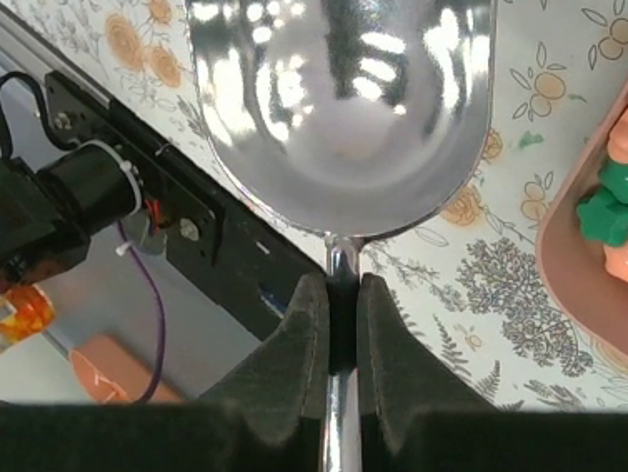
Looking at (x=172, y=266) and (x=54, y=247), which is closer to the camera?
(x=54, y=247)

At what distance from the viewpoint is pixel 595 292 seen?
25.7 centimetres

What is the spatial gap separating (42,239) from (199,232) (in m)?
0.109

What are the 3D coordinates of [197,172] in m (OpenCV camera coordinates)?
(-0.082, -0.045, 0.468)

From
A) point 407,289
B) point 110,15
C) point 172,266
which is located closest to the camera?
point 407,289

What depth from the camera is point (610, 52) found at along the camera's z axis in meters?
0.231

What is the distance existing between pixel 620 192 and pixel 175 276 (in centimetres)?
41.9

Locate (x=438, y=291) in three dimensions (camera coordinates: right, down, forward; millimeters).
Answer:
(70, 30, 363)

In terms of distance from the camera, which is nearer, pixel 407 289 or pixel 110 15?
pixel 407 289

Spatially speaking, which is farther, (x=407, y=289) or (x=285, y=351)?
(x=407, y=289)

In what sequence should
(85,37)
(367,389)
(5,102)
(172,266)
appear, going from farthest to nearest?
(5,102) > (172,266) > (85,37) > (367,389)

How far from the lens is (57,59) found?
1.704ft

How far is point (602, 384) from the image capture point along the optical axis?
0.320 m

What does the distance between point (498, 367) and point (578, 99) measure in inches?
6.76

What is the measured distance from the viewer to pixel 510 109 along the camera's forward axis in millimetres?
271

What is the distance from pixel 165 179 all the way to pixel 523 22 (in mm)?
313

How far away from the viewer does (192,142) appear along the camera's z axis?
0.449m

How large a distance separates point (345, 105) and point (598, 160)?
0.162 metres

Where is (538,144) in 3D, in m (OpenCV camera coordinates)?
(0.096, -0.039, 0.271)

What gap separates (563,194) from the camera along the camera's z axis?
226 millimetres

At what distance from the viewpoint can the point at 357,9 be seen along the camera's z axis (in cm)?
10.8

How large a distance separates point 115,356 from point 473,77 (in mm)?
717

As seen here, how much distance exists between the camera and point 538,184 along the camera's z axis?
282 millimetres
